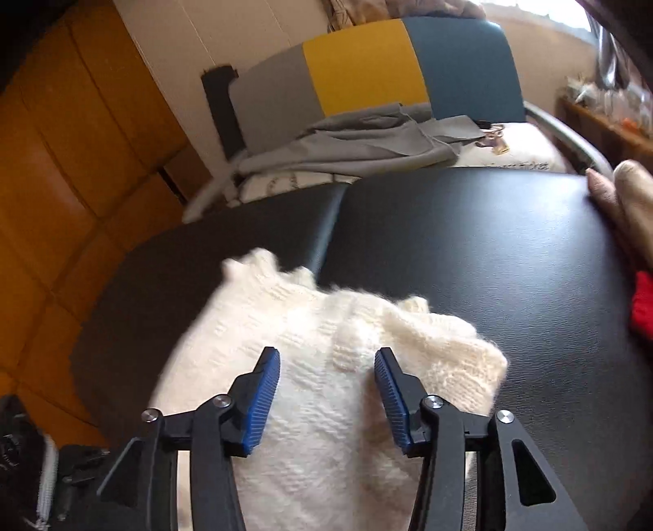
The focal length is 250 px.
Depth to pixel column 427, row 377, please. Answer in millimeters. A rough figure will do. 121 millimeters.
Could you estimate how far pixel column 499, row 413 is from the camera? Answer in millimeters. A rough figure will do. 63 millimeters.
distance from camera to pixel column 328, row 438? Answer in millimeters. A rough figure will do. 123 millimeters.
